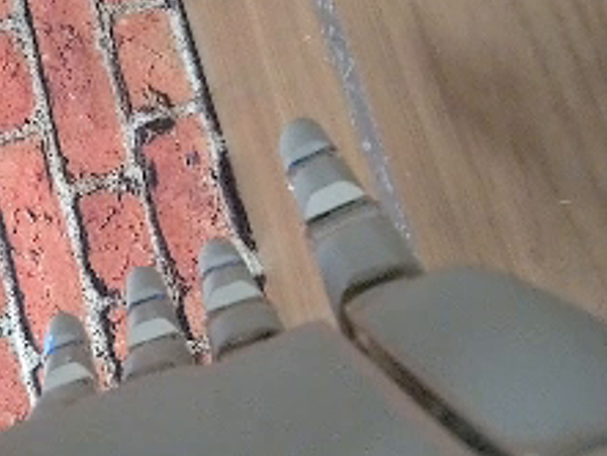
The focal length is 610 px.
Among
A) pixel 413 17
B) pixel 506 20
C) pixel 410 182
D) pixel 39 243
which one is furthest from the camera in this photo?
pixel 39 243

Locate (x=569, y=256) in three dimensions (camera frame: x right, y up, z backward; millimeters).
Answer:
(66, -7, -206)

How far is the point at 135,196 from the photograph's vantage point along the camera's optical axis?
1.737ft

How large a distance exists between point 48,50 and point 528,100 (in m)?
0.438

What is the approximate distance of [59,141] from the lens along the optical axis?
1.686 ft

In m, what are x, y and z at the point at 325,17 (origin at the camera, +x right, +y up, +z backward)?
(0.007, 0.087, -0.299)

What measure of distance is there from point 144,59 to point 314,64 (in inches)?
10.48

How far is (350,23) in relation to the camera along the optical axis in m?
0.278

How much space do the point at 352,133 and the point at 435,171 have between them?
0.060 metres

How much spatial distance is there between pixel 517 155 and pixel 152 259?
14.55 inches

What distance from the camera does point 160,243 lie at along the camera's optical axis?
532mm

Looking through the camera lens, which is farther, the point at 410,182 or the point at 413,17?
the point at 410,182

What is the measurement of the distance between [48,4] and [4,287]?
0.244 metres

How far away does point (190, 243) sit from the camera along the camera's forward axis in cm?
54.0

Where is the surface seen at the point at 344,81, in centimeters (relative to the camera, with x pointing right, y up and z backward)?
(1.5, 6.1, -30.2)

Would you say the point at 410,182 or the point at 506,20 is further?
the point at 410,182

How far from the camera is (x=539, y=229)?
214 mm

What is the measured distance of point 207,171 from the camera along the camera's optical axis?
0.548 m

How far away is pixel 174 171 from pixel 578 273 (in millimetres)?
384

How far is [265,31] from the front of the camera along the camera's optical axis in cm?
37.5

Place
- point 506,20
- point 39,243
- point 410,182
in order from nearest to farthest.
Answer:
point 506,20 → point 410,182 → point 39,243

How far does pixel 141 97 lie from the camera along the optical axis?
21.14 inches
